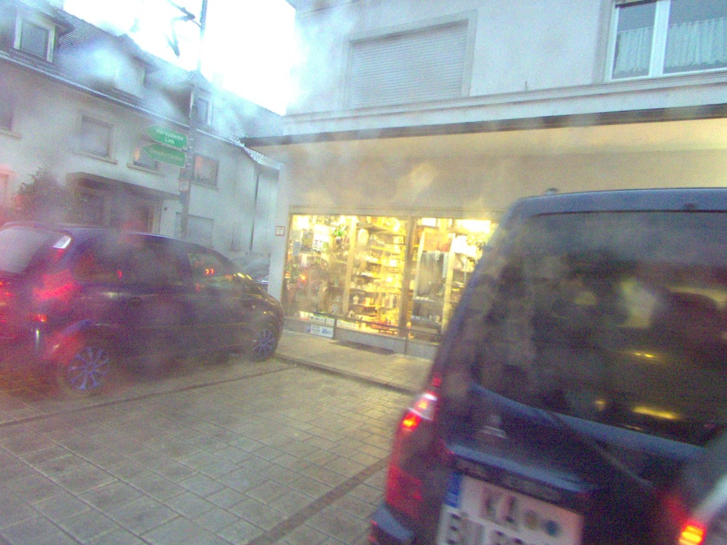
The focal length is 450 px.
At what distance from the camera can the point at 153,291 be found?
4749 millimetres

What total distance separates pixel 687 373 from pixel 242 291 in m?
5.23

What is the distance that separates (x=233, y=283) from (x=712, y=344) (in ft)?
17.0

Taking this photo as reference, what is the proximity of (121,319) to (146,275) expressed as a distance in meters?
0.74

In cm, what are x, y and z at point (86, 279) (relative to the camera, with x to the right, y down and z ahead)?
(-258, 7, 420)

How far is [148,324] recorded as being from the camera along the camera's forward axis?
4707 mm

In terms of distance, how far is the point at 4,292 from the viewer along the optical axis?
154 inches

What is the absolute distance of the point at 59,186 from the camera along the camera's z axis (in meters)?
16.2

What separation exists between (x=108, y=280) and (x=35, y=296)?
2.07ft

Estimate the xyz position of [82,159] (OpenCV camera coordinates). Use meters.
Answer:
(-10.38, -4.00, 16.80)

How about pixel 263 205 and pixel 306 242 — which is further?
pixel 263 205

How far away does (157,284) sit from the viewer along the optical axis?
15.8ft

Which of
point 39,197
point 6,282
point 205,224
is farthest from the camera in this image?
point 205,224

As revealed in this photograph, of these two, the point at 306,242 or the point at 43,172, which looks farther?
the point at 43,172

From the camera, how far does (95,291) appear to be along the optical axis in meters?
4.23

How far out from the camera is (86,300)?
4150 millimetres

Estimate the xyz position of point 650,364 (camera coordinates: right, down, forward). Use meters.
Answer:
(1.08, 0.34, 1.67)

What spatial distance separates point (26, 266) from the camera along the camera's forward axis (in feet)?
13.8

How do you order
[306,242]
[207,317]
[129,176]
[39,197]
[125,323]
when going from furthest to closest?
[129,176]
[39,197]
[306,242]
[207,317]
[125,323]

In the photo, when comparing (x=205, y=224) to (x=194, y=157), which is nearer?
(x=194, y=157)

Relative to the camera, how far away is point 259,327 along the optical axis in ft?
21.3

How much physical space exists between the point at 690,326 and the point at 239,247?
21.4 metres

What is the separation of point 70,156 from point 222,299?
14.6 meters
